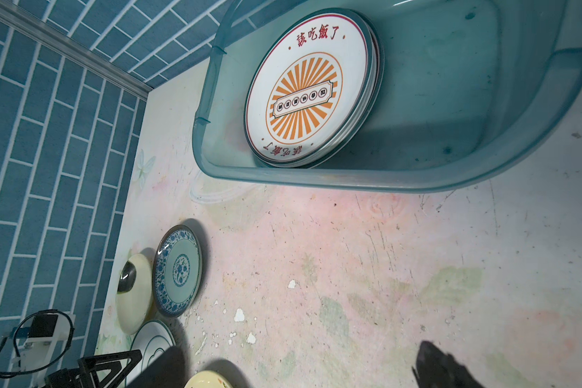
the plastic bin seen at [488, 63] or the teal floral plate seen at [176, 268] closer to fingers
Answer: The plastic bin.
